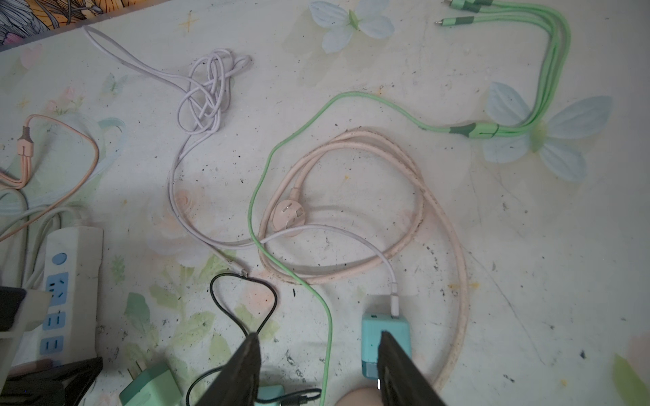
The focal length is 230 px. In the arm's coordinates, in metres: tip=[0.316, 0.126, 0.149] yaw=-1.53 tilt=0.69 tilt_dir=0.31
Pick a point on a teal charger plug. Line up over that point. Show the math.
Teal charger plug: at (375, 323)
Where the gripper would land: (347, 296)
Offset right in the image ≈ 0.026 m
Offset up in the image ≈ -0.017 m
Image right, in the arm's axes = (cos(yaw), sin(yaw)) = (cos(-1.53), sin(-1.53)) = (0.041, -0.999)
Image up, in the arm's axes = (-sin(yaw), cos(yaw)) = (0.999, 0.041)
Move = offset right × image right + offset up × image up = 0.026 × (0.041, -0.999) + (-0.017) × (0.999, 0.041) = (-0.016, -0.027) m
New position = tip + move = (0.316, 0.126) + (-0.016, -0.027) = (0.300, 0.099) m
Distance to move = √((-0.016)² + (-0.027)²) = 0.031 m
Lined up to begin with (within 0.02 m)? 0.031 ≥ 0.02, so no
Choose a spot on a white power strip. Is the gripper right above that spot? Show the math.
White power strip: at (73, 246)
Where the gripper would land: (347, 296)
Offset right in the image ≈ -0.326 m
Offset up in the image ≈ 0.052 m
Image right, in the arm's axes = (cos(yaw), sin(yaw)) = (cos(-1.53), sin(-1.53)) = (0.041, -0.999)
Image up, in the arm's axes = (-sin(yaw), cos(yaw)) = (0.999, 0.041)
Move = offset right × image right + offset up × image up = -0.326 × (0.041, -0.999) + 0.052 × (0.999, 0.041) = (0.039, 0.328) m
New position = tip + move = (0.316, 0.126) + (0.039, 0.328) = (0.355, 0.454) m
Distance to move = √(0.039² + 0.328²) = 0.330 m
Lined up (within 0.02 m)? 0.330 ≥ 0.02, so no
